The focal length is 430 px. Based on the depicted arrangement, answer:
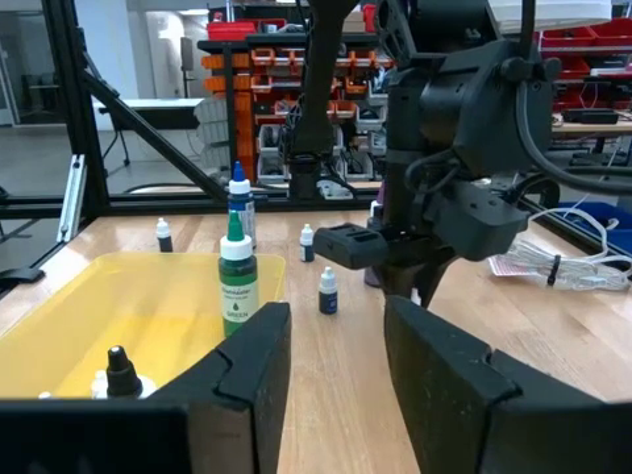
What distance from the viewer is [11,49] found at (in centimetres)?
450.4

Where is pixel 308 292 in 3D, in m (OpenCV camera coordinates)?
(-0.009, 0.063, 0.477)

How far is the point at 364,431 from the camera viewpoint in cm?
29.4

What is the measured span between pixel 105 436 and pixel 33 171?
4.059 m

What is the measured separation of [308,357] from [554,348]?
0.218m

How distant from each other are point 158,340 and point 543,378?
376 millimetres

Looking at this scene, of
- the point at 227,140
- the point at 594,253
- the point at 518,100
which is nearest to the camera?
the point at 518,100

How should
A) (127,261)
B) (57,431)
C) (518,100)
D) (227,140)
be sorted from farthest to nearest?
(227,140)
(127,261)
(518,100)
(57,431)

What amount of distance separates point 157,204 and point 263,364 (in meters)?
0.714

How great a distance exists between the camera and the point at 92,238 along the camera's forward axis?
622 mm

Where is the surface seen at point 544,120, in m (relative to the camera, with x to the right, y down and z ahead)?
(0.136, -0.070, 0.259)

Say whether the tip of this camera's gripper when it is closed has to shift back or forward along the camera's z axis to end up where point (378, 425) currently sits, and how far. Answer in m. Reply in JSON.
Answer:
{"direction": "forward", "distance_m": 0.189}

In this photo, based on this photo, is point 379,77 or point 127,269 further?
point 379,77

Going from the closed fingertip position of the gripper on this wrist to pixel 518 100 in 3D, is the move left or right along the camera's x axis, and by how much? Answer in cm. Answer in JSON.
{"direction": "right", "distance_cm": 10.9}

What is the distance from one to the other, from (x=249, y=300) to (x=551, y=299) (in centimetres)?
32.3

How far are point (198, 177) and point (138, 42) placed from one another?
14.837 feet

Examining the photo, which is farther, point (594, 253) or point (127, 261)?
point (594, 253)

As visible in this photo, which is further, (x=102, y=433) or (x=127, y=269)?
(x=127, y=269)

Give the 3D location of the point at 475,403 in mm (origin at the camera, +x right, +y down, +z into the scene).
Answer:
(24, 25, 64)

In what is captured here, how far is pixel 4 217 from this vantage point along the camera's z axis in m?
0.708

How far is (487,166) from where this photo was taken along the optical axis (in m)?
0.257

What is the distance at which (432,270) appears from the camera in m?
0.378

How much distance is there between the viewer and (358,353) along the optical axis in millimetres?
376

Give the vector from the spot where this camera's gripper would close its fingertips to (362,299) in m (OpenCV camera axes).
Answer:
(0.044, 0.049, 0.353)

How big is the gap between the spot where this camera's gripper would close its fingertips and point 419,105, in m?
0.231

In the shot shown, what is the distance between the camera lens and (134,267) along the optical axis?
0.415m

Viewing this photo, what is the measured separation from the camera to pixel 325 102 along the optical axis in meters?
0.636
